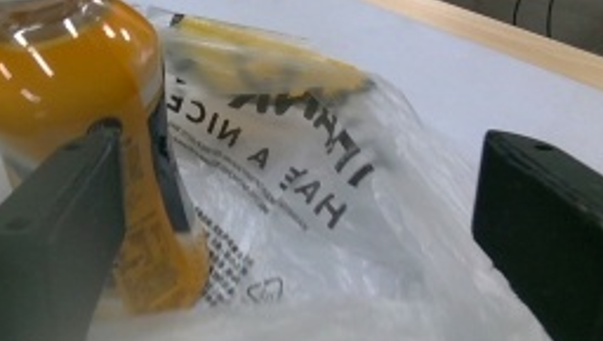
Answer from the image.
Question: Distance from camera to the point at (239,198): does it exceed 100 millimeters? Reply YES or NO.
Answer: YES

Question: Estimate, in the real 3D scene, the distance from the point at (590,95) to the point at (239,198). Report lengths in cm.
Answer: 22.7

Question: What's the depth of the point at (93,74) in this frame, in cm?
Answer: 13.1

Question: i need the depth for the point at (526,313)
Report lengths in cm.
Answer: 22.6

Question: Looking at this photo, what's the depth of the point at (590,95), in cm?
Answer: 32.7

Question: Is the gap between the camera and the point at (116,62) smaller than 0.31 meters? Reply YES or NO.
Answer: YES

